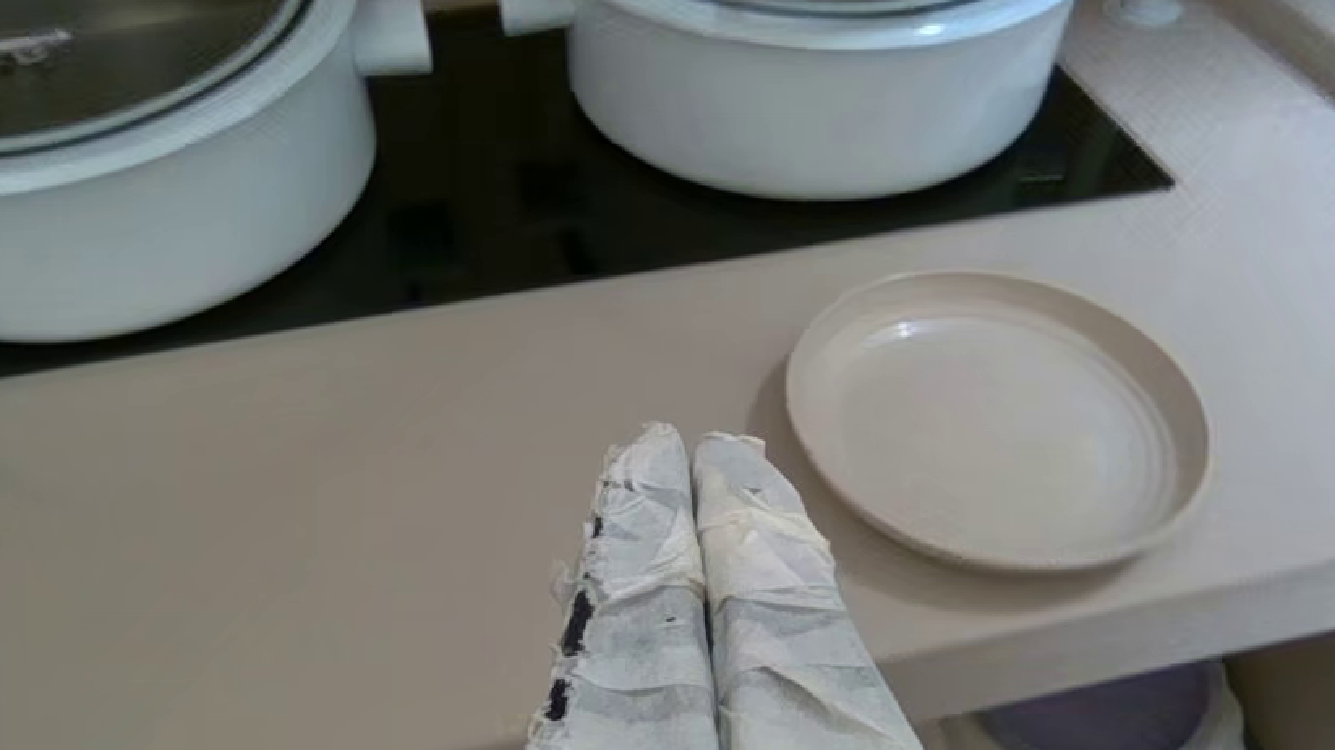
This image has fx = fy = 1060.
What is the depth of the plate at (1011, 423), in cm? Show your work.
Real span ~ 20.4 cm
Opposite edges: (793, 423), (1206, 423)
Span in the image = 1206 - 793 = 413 px
Depth = focal length * real span / span in the image = 1060 * 20.4 / 413 = 52.4 cm
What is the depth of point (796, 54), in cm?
56.8
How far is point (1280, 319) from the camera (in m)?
0.58
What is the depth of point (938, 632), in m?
0.46
